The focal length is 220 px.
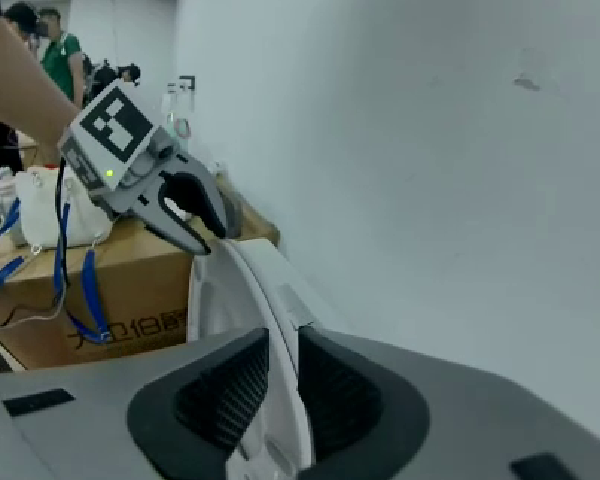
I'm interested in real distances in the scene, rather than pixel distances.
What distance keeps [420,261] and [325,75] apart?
36.0 cm

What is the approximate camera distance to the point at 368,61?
282mm

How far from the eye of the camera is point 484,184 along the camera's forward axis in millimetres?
212

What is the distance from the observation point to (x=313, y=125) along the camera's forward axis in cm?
41.7

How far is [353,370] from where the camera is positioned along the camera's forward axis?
0.243 feet

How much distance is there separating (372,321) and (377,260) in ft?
0.373

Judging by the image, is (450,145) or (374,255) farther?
(374,255)

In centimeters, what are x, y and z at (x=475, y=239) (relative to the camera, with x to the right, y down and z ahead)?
(20.5, 0.3, 23.2)

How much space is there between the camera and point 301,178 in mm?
484

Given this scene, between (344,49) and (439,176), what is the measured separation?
10.55 inches

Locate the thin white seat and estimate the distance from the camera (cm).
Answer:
(253, 282), 21.7 cm

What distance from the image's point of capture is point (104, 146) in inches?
5.53

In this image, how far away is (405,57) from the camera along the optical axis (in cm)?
23.7

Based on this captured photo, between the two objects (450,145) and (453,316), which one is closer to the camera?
(450,145)

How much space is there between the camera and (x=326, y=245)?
457mm

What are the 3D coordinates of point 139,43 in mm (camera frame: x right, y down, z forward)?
(-2420, -2972, 2182)

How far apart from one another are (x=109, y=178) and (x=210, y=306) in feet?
0.880

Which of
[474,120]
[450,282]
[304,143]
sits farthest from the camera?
[304,143]
